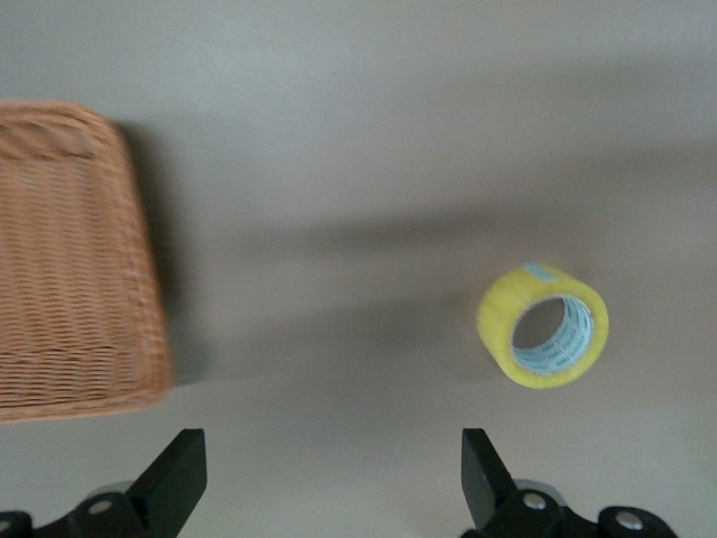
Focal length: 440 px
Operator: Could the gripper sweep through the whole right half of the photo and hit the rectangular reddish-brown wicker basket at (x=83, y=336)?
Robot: No
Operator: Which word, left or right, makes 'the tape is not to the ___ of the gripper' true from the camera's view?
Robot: Left
